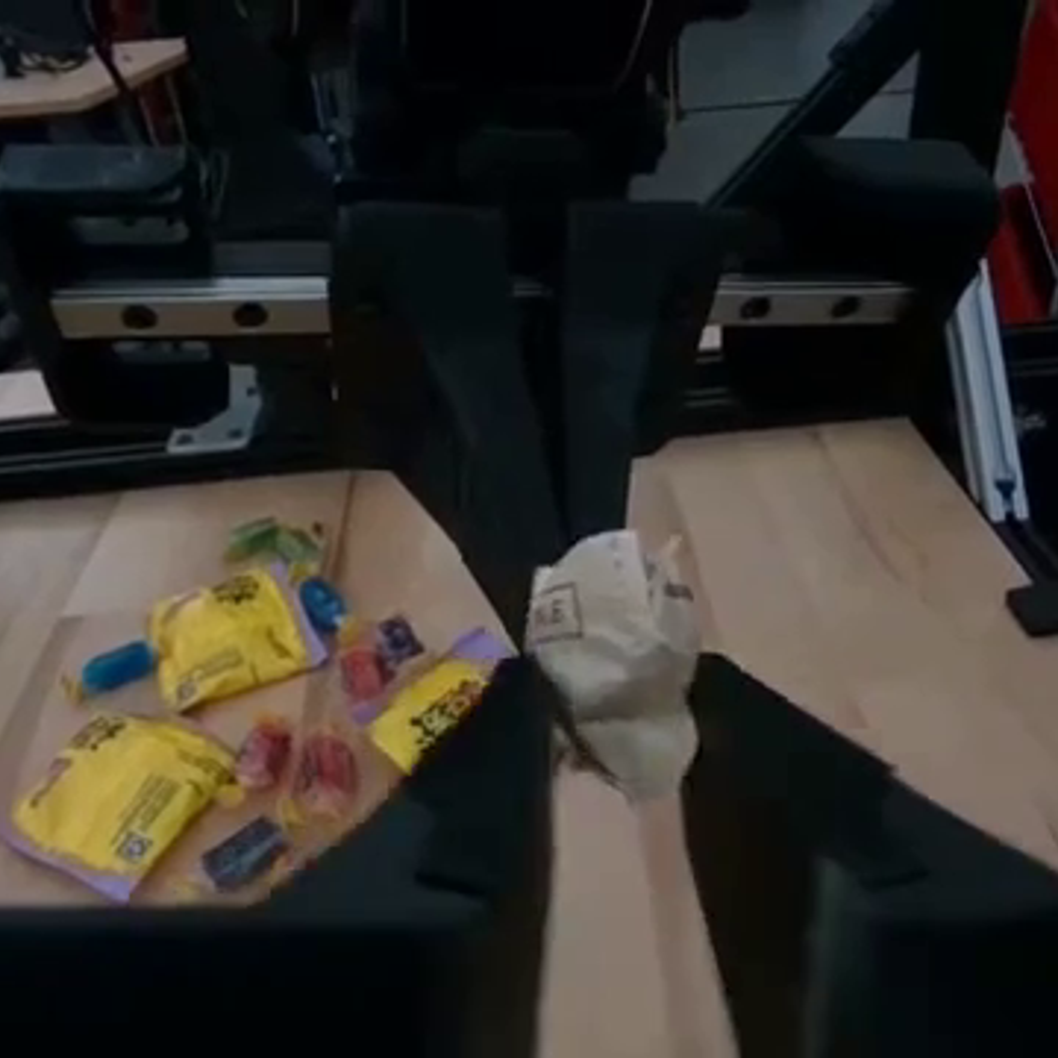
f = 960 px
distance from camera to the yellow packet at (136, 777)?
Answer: Around 14.8in.
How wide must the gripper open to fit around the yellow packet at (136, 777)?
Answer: About 2.7in, judging by the image.
